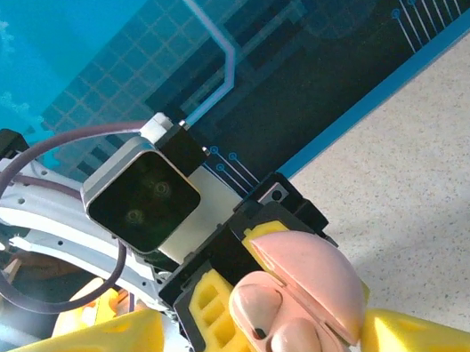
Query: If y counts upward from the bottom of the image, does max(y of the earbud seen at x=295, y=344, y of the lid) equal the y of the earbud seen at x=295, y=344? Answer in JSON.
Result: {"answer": "no"}
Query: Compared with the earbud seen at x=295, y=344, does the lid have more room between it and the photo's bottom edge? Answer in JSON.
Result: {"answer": "yes"}
